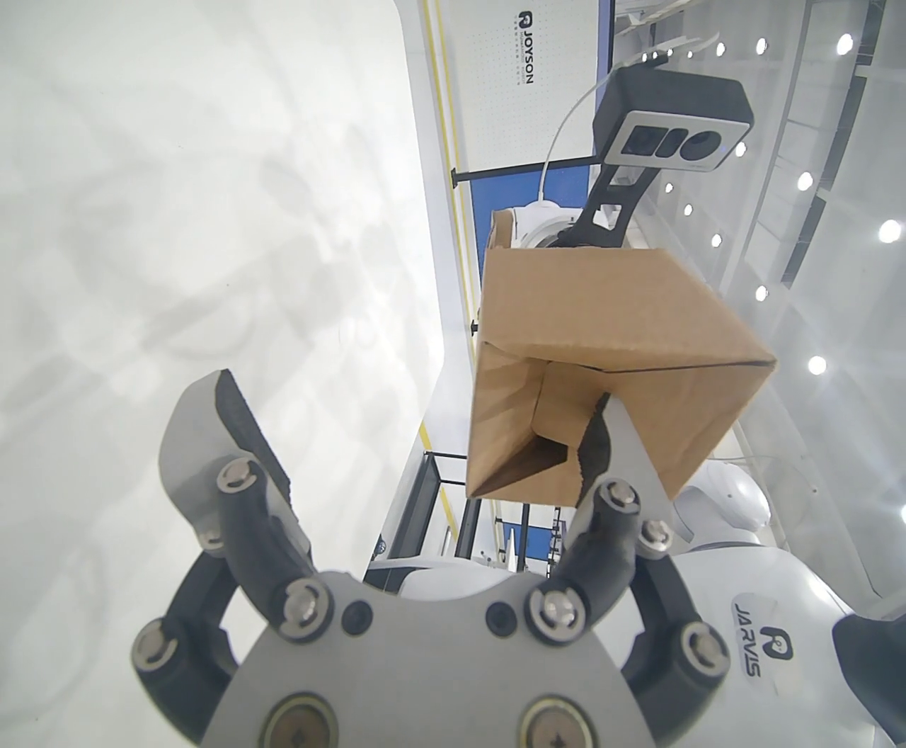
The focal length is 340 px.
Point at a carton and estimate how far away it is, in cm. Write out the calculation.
Location: (610, 331)
Edges: (476, 353), (765, 381)
Span in pixels = √((765 - 476)² + (381 - 353)²) = 290 px
Physical span ≈ 8.4 cm
Depth = focal length × physical span / span in pixels = 340 × 8.4 / 290 = 9.8 cm
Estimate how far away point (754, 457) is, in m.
4.116
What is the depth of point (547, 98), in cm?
226.1
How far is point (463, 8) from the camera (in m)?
2.082
